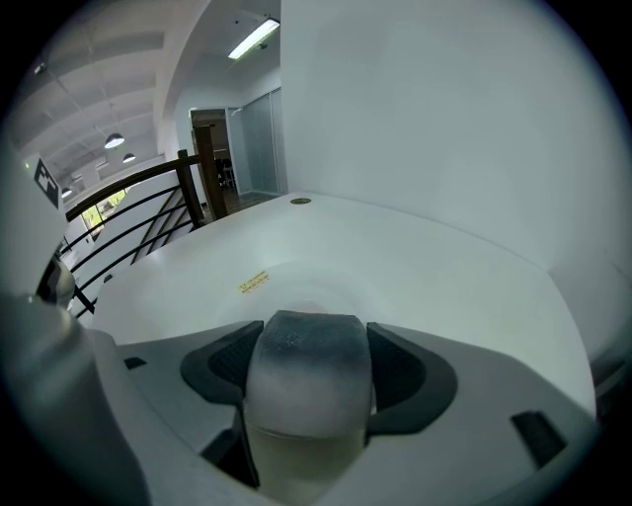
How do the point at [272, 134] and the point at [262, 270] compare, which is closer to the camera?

The point at [262, 270].

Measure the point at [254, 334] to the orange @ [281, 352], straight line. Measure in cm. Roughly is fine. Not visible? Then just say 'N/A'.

N/A

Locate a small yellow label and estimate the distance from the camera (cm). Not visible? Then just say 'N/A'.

[254, 282], 17cm

